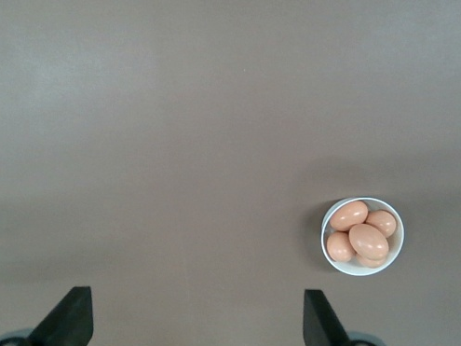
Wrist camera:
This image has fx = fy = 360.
<question>Which vertical rule-of-thirds line is the small tan-orange oval egg @ (351, 214) farther from: right or left?</question>
<answer>Left</answer>
<question>Compared with the spot now at the image centre, does the small tan-orange oval egg @ (351, 214) slip out of the picture earlier or later when the camera turns right?</question>
<answer>Later</answer>
<question>Would a gripper entering from the right border of the photo reach the bowl @ (351, 267) sooner than one entering from the left border?</question>
<answer>Yes</answer>
<question>Should someone behind the camera, looking the same way, grab the bowl @ (351, 267) with their left or right hand if they want to reach across their body?</question>
<answer>Left</answer>
